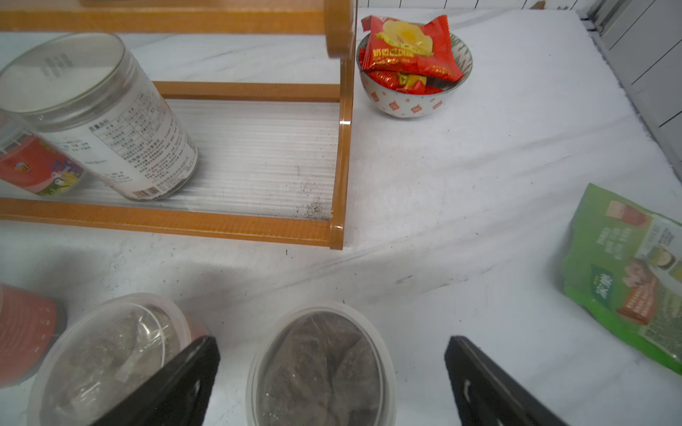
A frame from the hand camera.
fingertips to the bowl at (403, 105), forward component along the gripper's axis only? Answer in a sentence.
Answer: Looking down the gripper's axis, the fingertips are behind the bowl at (403, 105) by 20.4 centimeters.
Give the along-axis distance from the fingertip plane to the can at (79, 92). Answer in a sentence.
Answer: The gripper's remaining advance to be level with the can at (79, 92) is 10.7 centimeters.
Tell me the horizontal and vertical moves to align the end effector with the can at (79, 92). Answer in a sentence.
Answer: Lining the jaws up with the can at (79, 92) requires a translation of 16.6 centimeters left and 8.4 centimeters up.
Report the horizontal and vertical correction that brings the gripper in line with the bowl at (403, 105). Answer in a sentence.
Answer: In the wrist camera view, aligning the jaws with the bowl at (403, 105) takes a move of 7.2 centimeters right and 7.1 centimeters up.
